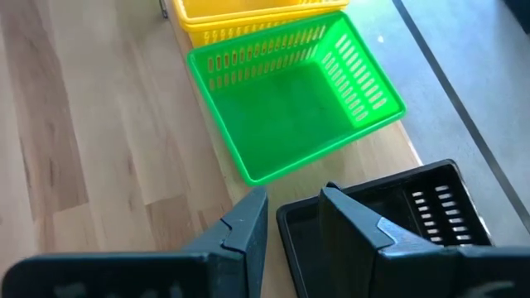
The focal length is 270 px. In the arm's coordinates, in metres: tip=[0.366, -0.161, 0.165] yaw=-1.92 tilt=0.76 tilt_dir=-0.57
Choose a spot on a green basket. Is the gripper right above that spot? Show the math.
Green basket: at (296, 89)
Where the gripper would land: (245, 230)
Error right in the image ≈ 0.043 m
Error up in the image ≈ 0.139 m
Image right, in the arm's axes = (cos(yaw), sin(yaw)) = (cos(-1.92), sin(-1.92)) = (-0.342, -0.940)
Image up, in the arm's axes = (-sin(yaw), cos(yaw)) = (0.940, -0.342)
Move = error right * image right + error up * image up = 0.043 * (-0.342, -0.940) + 0.139 * (0.940, -0.342) = (0.116, -0.088) m
New position = tip + move = (0.366, -0.161) + (0.116, -0.088) = (0.482, -0.249) m
Distance to move = sqrt(0.116^2 + (-0.088)^2) = 0.146 m
Lined up (within 0.02 m)? 0.146 >= 0.02, so no
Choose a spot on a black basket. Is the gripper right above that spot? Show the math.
Black basket: at (418, 197)
Where the gripper would land: (245, 230)
Error right in the image ≈ 0.152 m
Error up in the image ≈ 0.028 m
Image right, in the arm's axes = (cos(yaw), sin(yaw)) = (cos(-1.92), sin(-1.92)) = (-0.342, -0.940)
Image up, in the arm's axes = (-sin(yaw), cos(yaw)) = (0.940, -0.342)
Move = error right * image right + error up * image up = 0.152 * (-0.342, -0.940) + 0.028 * (0.940, -0.342) = (-0.026, -0.152) m
New position = tip + move = (0.366, -0.161) + (-0.026, -0.152) = (0.340, -0.313) m
Distance to move = sqrt((-0.026)^2 + (-0.152)^2) = 0.154 m
Lined up (within 0.02 m)? 0.154 >= 0.02, so no
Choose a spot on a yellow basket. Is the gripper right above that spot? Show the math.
Yellow basket: at (214, 20)
Where the gripper would land: (245, 230)
Error right in the image ≈ -0.044 m
Error up in the image ≈ 0.148 m
Image right, in the arm's axes = (cos(yaw), sin(yaw)) = (cos(-1.92), sin(-1.92)) = (-0.342, -0.940)
Image up, in the arm's axes = (-sin(yaw), cos(yaw)) = (0.940, -0.342)
Move = error right * image right + error up * image up = -0.044 * (-0.342, -0.940) + 0.148 * (0.940, -0.342) = (0.154, -0.009) m
New position = tip + move = (0.366, -0.161) + (0.154, -0.009) = (0.520, -0.170) m
Distance to move = sqrt(0.154^2 + (-0.009)^2) = 0.154 m
Lined up (within 0.02 m)? 0.154 >= 0.02, so no
